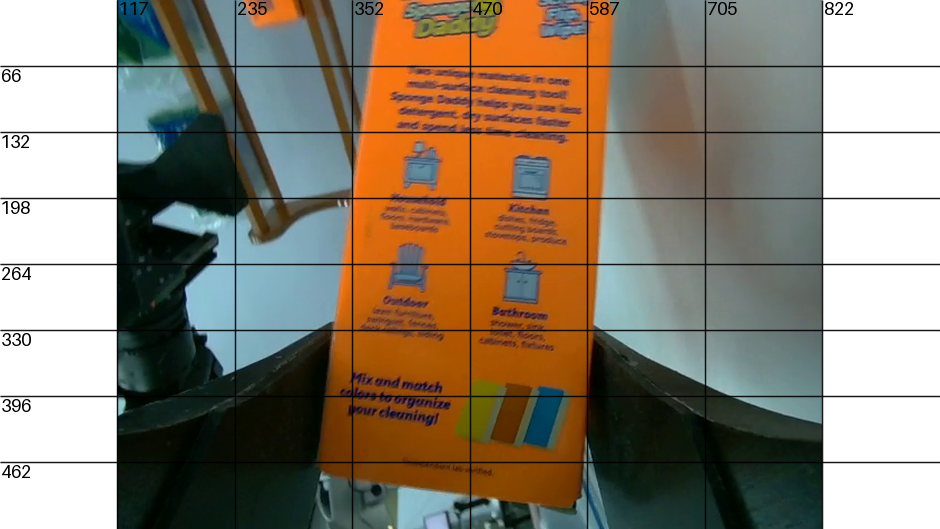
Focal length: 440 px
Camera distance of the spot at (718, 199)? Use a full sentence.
The range from the camera to the spot at (718, 199) is 12.3 centimetres.
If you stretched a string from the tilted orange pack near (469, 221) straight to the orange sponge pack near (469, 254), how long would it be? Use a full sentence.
In the real scene, the tilted orange pack near (469, 221) and the orange sponge pack near (469, 254) are separated by 0.9 centimetres, point to point.
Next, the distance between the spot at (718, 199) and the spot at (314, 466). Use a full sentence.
Measured point to point, the spot at (718, 199) and the spot at (314, 466) are 13.4 centimetres apart.
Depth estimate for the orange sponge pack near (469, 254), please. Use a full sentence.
The orange sponge pack near (469, 254) sits 11.2 centimetres from the camera.
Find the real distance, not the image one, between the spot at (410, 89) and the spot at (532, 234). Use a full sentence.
The real-world distance between the spot at (410, 89) and the spot at (532, 234) is approximately 5.1 centimetres.
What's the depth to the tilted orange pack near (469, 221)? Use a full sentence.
Looking through the camera, the tilted orange pack near (469, 221) is about 11.3 centimetres away.
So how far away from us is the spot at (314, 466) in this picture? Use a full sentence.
The spot at (314, 466) is at a depth of 11.6 centimetres.
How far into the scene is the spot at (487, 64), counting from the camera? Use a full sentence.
From where the picture was taken, the spot at (487, 64) is about 11.7 centimetres away.
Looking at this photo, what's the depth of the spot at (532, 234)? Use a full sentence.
The picture puts the spot at (532, 234) at a depth of 11.2 centimetres.
